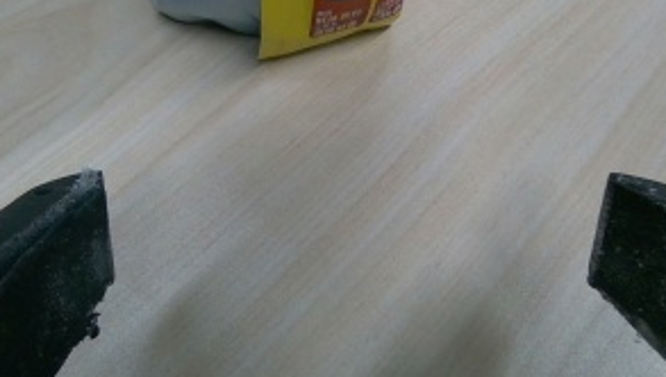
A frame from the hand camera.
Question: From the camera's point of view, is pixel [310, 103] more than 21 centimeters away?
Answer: no

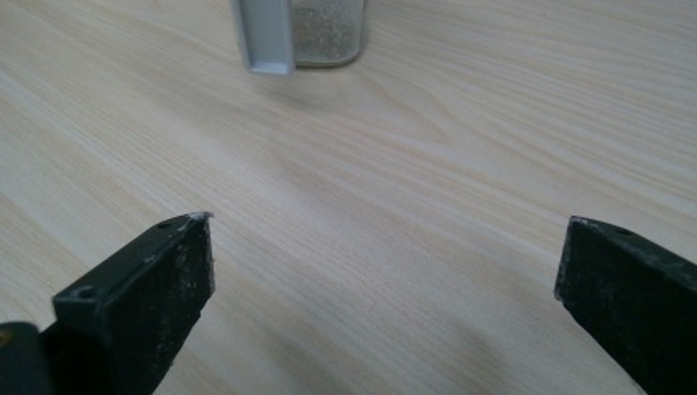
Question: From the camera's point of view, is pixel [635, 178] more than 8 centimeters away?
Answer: yes

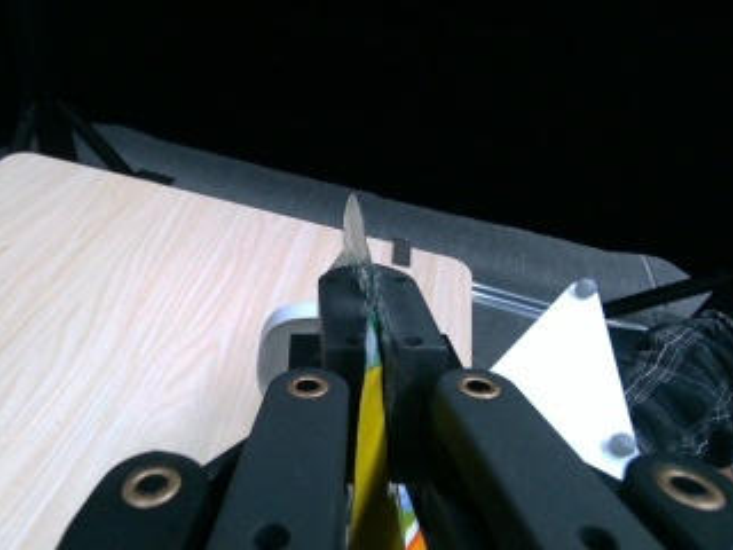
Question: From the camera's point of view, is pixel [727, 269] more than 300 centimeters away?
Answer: no

